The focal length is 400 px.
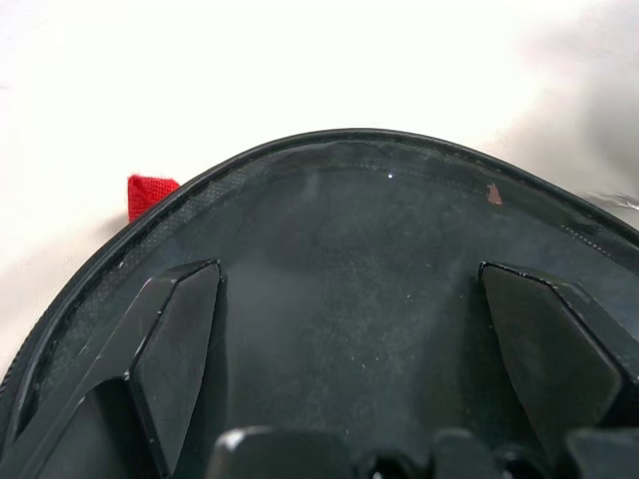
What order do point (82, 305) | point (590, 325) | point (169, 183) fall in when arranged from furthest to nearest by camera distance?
point (169, 183), point (82, 305), point (590, 325)

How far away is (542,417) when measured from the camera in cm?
7.3

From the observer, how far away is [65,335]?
8.7 centimetres

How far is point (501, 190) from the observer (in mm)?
127

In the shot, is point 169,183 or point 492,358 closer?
point 492,358

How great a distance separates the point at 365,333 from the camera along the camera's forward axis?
3.95 inches

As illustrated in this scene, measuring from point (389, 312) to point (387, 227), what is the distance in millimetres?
29

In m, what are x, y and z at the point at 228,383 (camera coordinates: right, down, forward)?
(-0.021, 0.033, 0.090)

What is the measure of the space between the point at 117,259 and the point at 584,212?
137mm

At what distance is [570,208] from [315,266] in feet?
0.271

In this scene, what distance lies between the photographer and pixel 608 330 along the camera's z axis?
0.064 metres

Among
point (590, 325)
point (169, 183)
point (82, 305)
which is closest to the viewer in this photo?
point (590, 325)

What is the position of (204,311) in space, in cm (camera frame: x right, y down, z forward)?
(-2.7, 1.7, 9.2)

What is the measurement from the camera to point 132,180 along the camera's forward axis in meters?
0.136

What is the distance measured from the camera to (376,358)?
0.096 metres

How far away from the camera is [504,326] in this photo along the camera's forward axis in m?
0.096

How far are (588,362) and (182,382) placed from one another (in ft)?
0.234

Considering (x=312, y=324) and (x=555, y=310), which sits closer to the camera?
(x=555, y=310)

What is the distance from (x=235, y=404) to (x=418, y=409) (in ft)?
0.138

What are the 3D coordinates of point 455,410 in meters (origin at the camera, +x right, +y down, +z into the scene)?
(0.031, 0.039, 0.090)

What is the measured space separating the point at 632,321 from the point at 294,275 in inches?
3.46

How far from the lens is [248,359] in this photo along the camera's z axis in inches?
3.71

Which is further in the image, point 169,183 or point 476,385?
point 169,183
